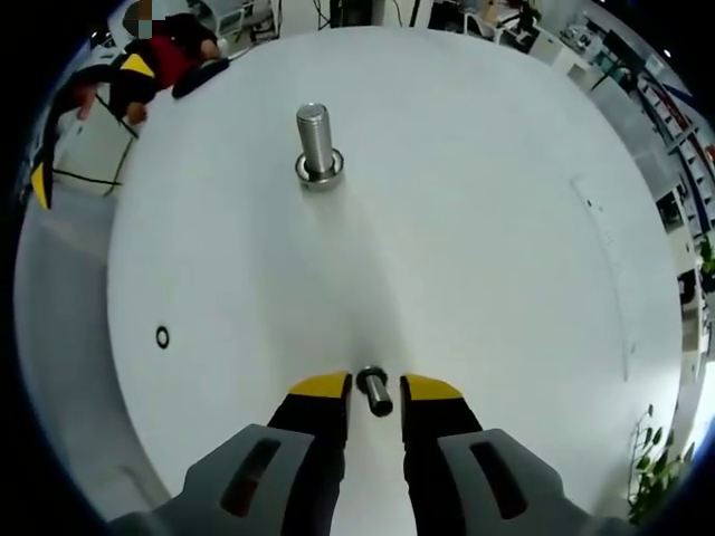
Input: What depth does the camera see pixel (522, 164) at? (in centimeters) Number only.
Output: 19.4
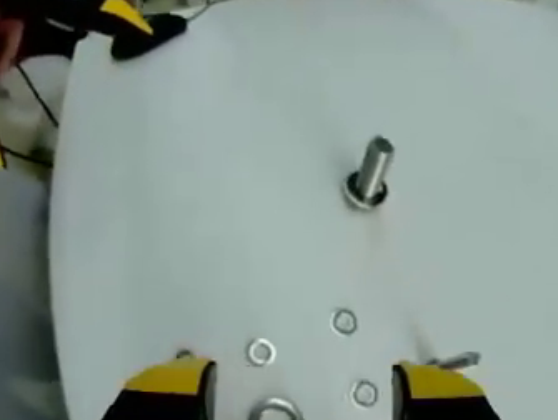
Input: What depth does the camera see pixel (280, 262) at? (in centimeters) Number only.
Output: 25.7
